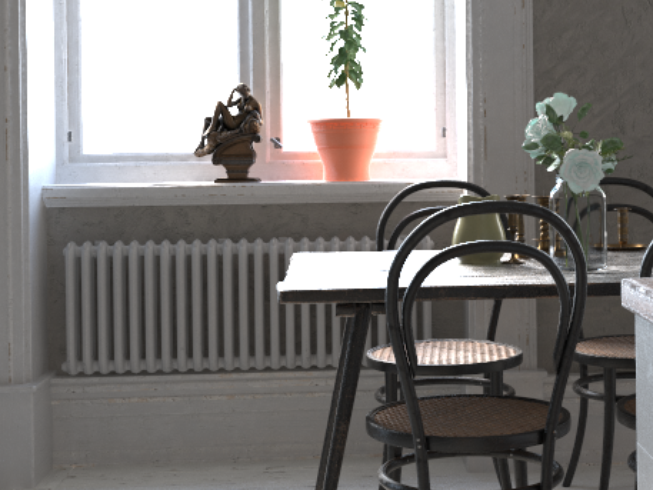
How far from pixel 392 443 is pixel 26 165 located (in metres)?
1.86

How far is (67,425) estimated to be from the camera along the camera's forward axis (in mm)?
4242

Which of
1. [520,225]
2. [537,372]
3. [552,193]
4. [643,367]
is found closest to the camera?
[643,367]

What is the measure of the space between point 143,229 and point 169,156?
11.8 inches

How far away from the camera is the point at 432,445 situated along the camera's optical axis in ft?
8.28

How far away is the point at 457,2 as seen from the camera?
164 inches

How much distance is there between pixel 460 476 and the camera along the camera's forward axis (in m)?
3.93

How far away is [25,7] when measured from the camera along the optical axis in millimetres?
3939

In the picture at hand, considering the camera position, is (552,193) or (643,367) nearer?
(643,367)

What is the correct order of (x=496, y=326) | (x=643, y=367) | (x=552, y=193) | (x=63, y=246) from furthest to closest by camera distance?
(x=63, y=246)
(x=496, y=326)
(x=552, y=193)
(x=643, y=367)

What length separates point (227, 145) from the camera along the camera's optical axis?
4170mm

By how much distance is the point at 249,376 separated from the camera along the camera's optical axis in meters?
4.19

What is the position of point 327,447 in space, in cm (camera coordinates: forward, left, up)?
(347, -1, -54)

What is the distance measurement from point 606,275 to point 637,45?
139 cm

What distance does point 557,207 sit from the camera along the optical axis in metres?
2.86

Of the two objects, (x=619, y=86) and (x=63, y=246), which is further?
(x=63, y=246)

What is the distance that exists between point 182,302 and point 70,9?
1.08 metres

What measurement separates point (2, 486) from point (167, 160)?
3.79 feet

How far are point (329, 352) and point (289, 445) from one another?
326 millimetres

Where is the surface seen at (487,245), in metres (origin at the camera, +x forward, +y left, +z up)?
(2.41, -0.31, 0.00)

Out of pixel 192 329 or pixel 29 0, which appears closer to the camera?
pixel 29 0

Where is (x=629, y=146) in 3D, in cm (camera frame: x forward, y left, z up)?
(394, -96, 31)

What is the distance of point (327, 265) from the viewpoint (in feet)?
10.5
